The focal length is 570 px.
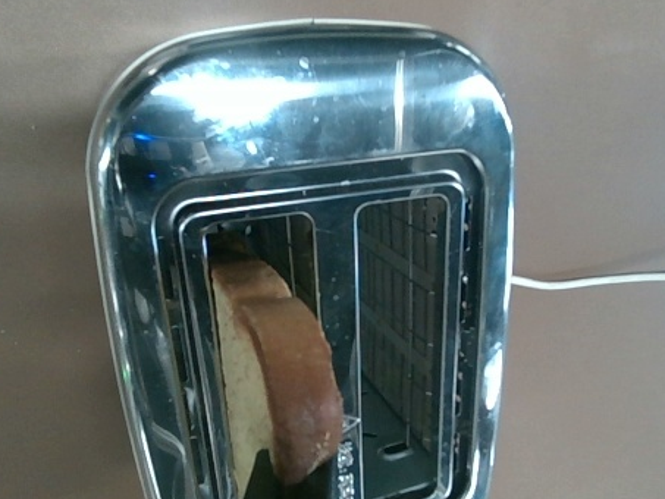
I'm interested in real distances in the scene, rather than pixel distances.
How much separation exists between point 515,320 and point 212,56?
38.6 centimetres

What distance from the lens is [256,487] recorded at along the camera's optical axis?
0.13 metres

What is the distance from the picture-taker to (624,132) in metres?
0.47

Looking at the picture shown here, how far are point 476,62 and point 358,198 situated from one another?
0.06 meters

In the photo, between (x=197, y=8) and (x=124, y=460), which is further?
(x=124, y=460)

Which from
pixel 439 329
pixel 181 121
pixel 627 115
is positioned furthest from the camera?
pixel 627 115

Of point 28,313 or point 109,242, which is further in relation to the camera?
point 28,313

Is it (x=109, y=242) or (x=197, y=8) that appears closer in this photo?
(x=109, y=242)

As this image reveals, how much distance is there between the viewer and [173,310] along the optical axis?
0.18 m

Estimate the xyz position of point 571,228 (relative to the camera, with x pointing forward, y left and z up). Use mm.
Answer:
(475, -200, 18)

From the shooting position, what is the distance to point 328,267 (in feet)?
0.67

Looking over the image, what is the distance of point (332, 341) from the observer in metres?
0.21

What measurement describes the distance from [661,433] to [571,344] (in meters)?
0.20

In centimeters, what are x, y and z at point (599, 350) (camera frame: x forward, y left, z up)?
(53.1, -25.4, -9.6)

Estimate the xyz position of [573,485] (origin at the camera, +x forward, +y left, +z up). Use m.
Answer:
(0.580, -0.253, -0.248)

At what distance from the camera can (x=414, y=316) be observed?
0.25 meters

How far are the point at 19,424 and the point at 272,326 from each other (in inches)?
11.37

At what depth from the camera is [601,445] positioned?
22.65 inches

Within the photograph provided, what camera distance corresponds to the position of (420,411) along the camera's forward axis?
0.870ft

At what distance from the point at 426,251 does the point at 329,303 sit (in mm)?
51

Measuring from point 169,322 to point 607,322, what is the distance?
0.46 metres

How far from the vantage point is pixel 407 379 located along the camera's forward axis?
0.887 ft

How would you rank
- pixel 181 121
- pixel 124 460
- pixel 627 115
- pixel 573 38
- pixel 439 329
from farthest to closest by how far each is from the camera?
pixel 627 115
pixel 573 38
pixel 124 460
pixel 439 329
pixel 181 121
